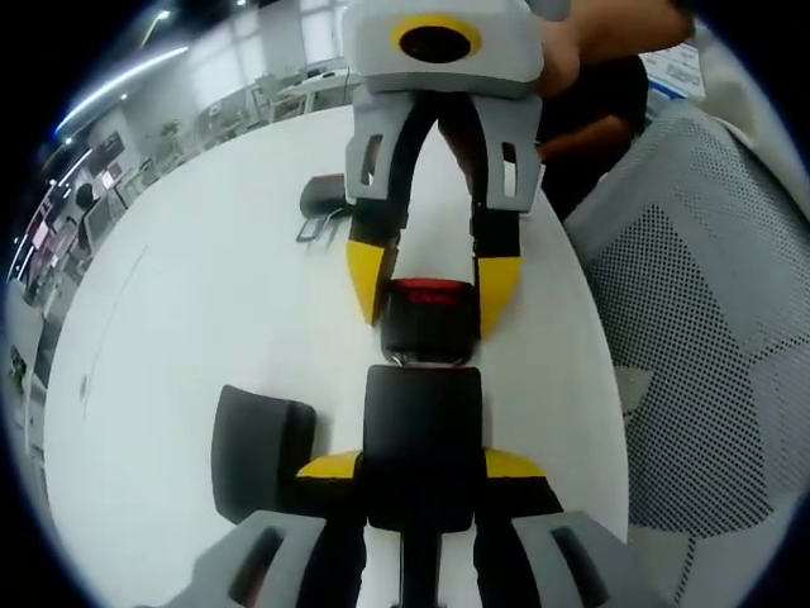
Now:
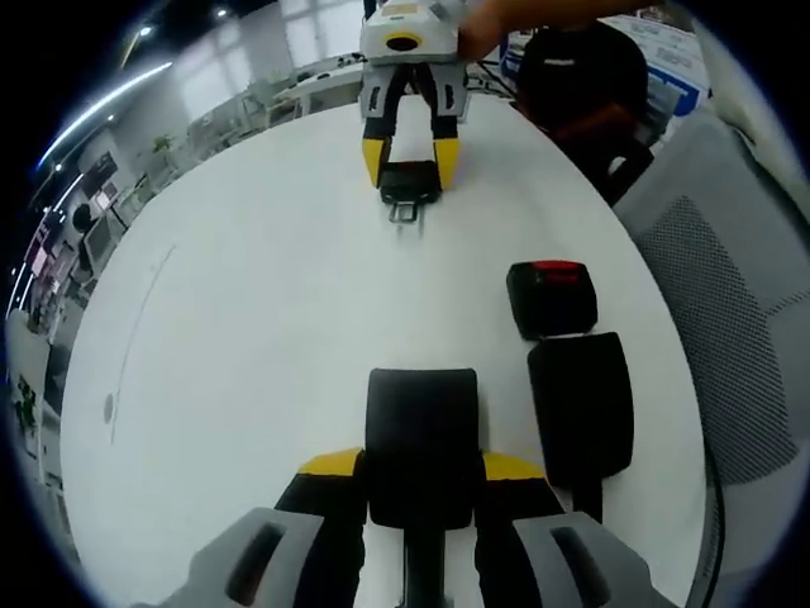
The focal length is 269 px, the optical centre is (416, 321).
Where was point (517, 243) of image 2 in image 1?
[421, 259]
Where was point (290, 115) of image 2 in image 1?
[295, 112]
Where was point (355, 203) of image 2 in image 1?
[283, 213]
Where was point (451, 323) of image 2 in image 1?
[322, 342]
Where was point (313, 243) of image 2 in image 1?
[238, 253]
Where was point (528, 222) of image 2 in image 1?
[445, 235]
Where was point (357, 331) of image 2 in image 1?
[246, 340]
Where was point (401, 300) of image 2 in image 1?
[286, 314]
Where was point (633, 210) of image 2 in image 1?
[584, 224]
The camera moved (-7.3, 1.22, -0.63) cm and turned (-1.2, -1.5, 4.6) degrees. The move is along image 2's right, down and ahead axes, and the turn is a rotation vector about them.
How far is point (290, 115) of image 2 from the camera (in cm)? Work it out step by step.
In image 1: (295, 112)
Lens distortion: too large to triangulate
Estimated depth ~ 172.9 cm
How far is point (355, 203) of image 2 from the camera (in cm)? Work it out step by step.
In image 1: (283, 213)
Lens distortion: too large to triangulate
Estimated depth ~ 23.0 cm
